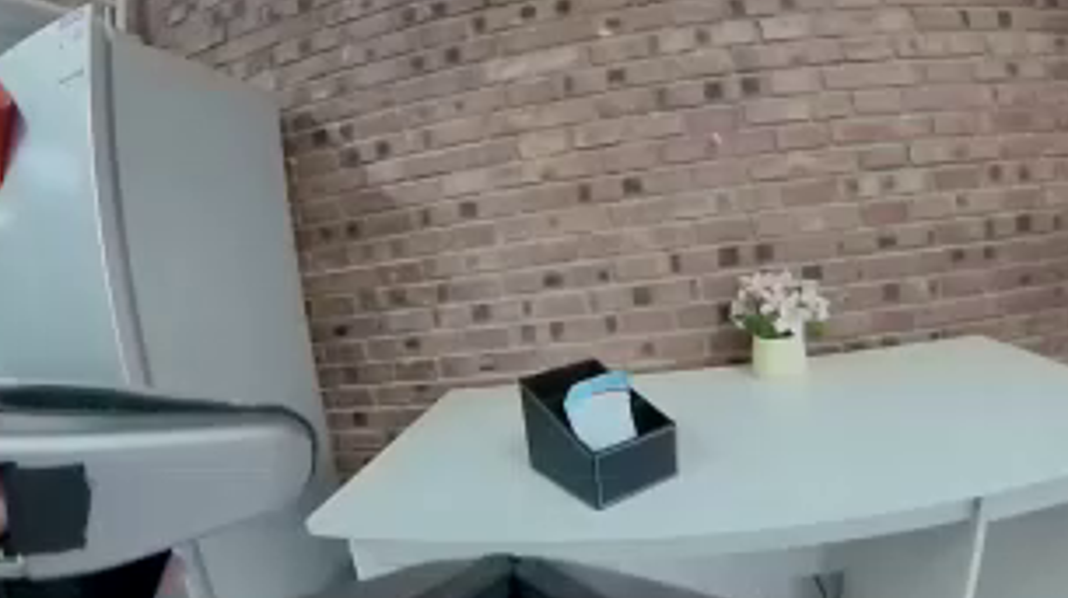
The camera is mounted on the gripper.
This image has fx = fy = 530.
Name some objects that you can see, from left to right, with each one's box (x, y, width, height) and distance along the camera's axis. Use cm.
1. black box: [518, 360, 158, 151]; 57.1 cm
2. blue white packet: [564, 371, 73, 80]; 59.6 cm
3. flower pot: [753, 332, 52, 46]; 92.6 cm

